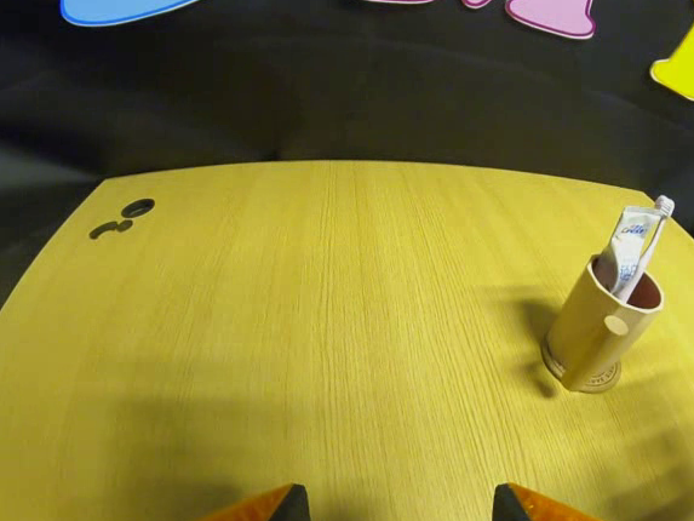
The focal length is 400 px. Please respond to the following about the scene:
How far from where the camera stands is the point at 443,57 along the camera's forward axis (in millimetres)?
478

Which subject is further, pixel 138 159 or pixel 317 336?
pixel 138 159

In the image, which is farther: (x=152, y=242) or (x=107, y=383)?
(x=152, y=242)

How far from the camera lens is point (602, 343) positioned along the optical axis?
0.225 metres

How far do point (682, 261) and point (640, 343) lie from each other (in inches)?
12.30

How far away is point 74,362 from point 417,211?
461 mm

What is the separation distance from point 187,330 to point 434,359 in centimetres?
23.0

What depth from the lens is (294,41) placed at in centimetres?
45.5

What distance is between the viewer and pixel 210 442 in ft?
0.813

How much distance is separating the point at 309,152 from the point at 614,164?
1.851 ft

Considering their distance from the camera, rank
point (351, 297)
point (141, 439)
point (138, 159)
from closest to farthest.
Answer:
point (141, 439) → point (351, 297) → point (138, 159)

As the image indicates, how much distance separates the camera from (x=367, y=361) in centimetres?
31.5

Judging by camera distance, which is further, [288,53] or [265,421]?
[288,53]

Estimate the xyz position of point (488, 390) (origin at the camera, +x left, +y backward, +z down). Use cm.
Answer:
(-11.6, -28.8, 12.1)

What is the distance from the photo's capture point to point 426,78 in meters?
0.506

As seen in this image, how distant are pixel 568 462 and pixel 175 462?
0.307 metres

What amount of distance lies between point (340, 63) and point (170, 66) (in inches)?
9.71

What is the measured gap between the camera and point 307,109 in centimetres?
55.1

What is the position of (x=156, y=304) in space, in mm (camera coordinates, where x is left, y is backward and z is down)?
(198, -366, 43)

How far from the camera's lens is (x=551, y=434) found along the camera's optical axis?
249mm

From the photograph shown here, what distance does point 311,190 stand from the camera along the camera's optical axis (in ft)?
1.828

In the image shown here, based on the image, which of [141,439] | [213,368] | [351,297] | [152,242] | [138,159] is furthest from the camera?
[138,159]

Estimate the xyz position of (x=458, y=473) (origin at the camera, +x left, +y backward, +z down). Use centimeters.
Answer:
(-7.6, -22.8, 17.0)
